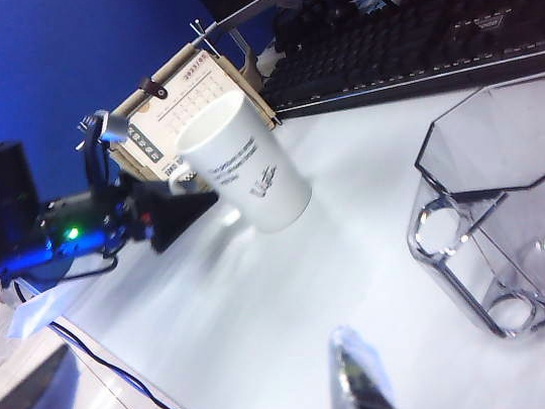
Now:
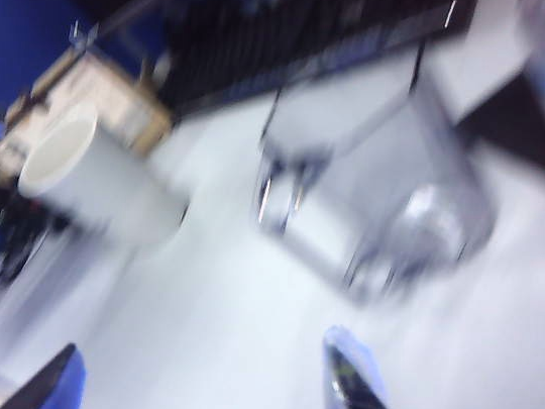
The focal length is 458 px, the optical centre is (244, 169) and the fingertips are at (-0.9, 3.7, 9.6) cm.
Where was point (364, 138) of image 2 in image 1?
[538, 183]
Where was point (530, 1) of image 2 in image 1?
out of view
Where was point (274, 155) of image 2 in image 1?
[434, 189]
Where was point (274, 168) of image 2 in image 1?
[431, 200]
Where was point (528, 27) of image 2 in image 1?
out of view
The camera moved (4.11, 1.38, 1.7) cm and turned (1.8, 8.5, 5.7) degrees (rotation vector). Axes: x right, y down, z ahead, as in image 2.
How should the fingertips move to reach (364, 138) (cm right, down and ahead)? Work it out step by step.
In image 1: (538, 183)
Lens distortion: small
Without the rotation = (538, 183) rotated by (-1.8, -8.5, -5.7) degrees = (451, 172)
Parallax in x = 451 - 364 = 87 px
Pixels from centre = 451 - 244 = 207 px
Depth = (focal length * move right - pixels from centre * move ahead) / parallax = (458 * 4.11 - 207 * 1.7) / 87 = (1882.38 - 351.9) / 87 = 1530.48 / 87 = 17.6 cm
Right of the camera = (x - centre x) * depth / focal length = (364 - 244) * 17.6 / 458 = 4.6 cm
Down from the camera = (y - centre y) * depth / focal length = (138 - 169) * 17.6 / 458 = -1.2 cm
Offset = (right, down, depth) - fingertips = (4.6, -1.2, 17.6) - (-0.9, 3.7, 9.6) = (5.5, -4.9, 8.0) cm
Would closing now pinch that exact spot? no
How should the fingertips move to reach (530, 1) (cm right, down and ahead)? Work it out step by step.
In image 1: out of view, so can't triangulate
Depth by eye ~ 18.2 cm
Right of the camera = (x - centre x) * depth / focal length = (530 - 244) * 18.2 / 458 = 11.4 cm
Down from the camera = (y - centre y) * depth / focal length = (1 - 169) * 18.2 / 458 = -6.7 cm
Offset = (right, down, depth) - fingertips = (11.4, -6.7, 18.2) - (-0.9, 3.7, 9.6) = (12.3, -10.4, 8.6) cm
Would closing now pinch that exact spot? no
